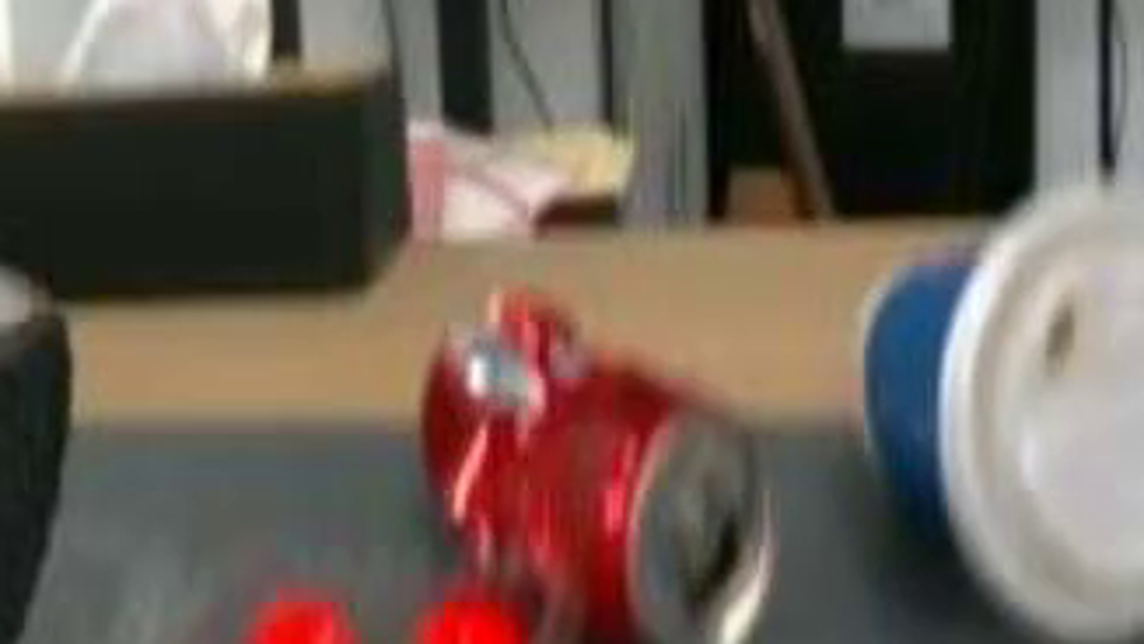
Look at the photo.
the crushed red can length estimate = 124 millimetres
